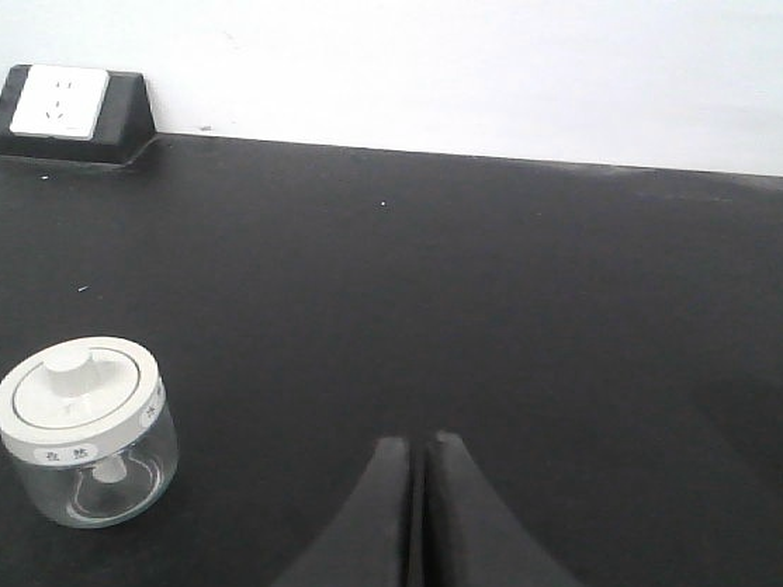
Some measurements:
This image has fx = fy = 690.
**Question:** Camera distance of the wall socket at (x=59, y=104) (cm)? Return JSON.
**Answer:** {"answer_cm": 74.1}

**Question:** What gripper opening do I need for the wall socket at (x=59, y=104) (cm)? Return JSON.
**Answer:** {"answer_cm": 8.6}

